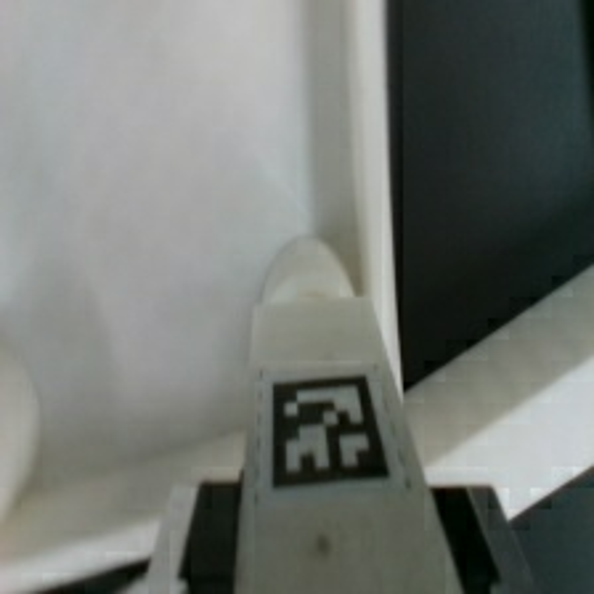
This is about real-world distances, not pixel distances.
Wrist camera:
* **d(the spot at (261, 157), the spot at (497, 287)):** 93 mm
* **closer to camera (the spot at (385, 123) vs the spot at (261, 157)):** the spot at (261, 157)
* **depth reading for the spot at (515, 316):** 158 mm
